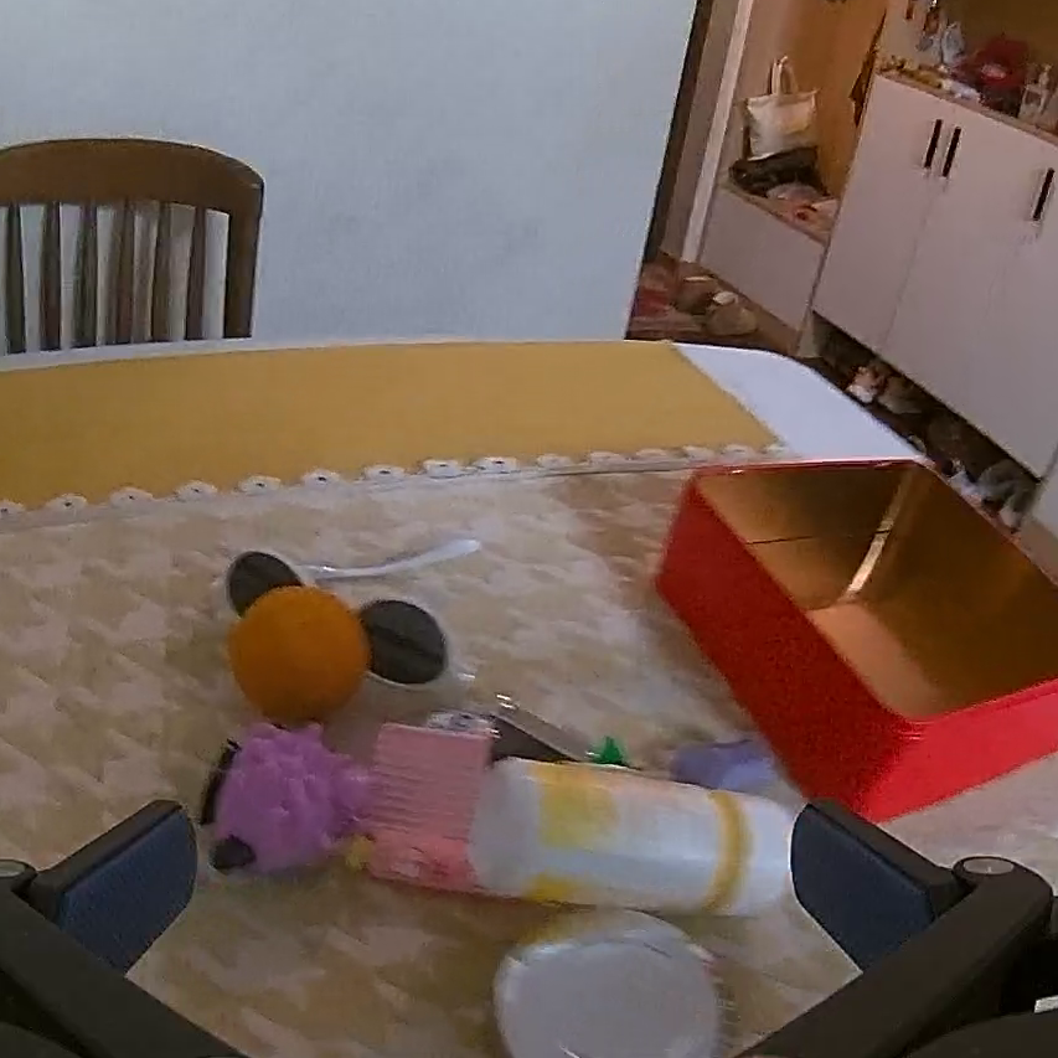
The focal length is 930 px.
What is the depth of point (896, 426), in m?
2.447
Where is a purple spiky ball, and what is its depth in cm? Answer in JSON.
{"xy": [283, 796], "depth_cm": 28.5}
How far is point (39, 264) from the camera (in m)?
1.076
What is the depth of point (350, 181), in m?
1.210
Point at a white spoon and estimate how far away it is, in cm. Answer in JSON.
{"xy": [386, 568], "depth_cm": 44.5}
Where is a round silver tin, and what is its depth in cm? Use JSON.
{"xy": [612, 1001], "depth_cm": 26.2}
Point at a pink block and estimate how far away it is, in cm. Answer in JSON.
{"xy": [424, 777], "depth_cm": 32.9}
